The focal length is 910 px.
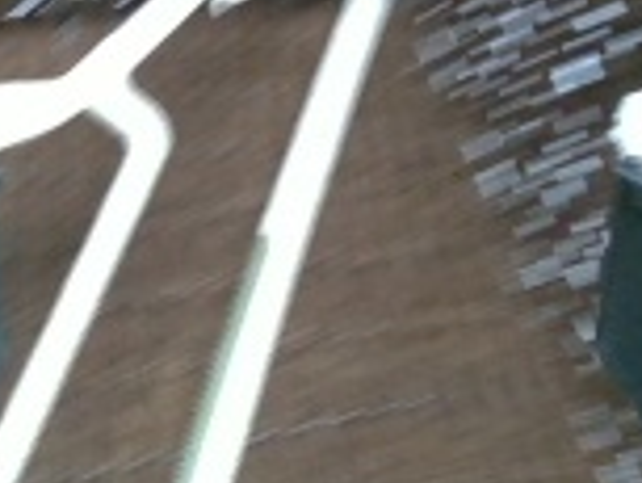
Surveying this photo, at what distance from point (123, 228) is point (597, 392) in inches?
6.17

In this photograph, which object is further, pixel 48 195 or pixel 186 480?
pixel 48 195

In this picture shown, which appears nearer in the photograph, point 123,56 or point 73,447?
point 73,447

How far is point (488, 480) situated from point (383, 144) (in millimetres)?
122

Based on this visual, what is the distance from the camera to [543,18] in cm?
29.0

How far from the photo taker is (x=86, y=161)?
0.309 m

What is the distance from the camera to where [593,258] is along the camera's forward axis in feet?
0.942

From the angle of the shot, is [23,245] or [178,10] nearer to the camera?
[23,245]

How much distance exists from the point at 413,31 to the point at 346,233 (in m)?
0.098

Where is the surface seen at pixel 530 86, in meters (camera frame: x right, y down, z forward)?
(0.067, -0.051, 0.304)

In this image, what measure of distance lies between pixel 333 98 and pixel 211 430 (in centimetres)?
13.6

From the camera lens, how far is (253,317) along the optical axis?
11.37 inches

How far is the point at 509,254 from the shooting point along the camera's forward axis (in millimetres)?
318

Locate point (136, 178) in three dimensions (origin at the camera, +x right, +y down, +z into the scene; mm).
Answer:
(-64, -22, 309)

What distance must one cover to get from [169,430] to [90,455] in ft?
0.078

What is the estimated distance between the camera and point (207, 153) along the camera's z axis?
0.319 metres

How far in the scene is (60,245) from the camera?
0.290 metres

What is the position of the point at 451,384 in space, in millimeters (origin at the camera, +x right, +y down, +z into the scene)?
(38, 43, 288)

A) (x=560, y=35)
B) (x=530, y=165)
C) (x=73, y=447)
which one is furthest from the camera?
(x=530, y=165)

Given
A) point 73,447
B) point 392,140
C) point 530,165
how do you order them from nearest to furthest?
1. point 73,447
2. point 530,165
3. point 392,140

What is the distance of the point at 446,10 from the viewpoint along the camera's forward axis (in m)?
0.344

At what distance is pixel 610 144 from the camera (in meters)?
0.271

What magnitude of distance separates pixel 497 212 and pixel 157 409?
137 mm
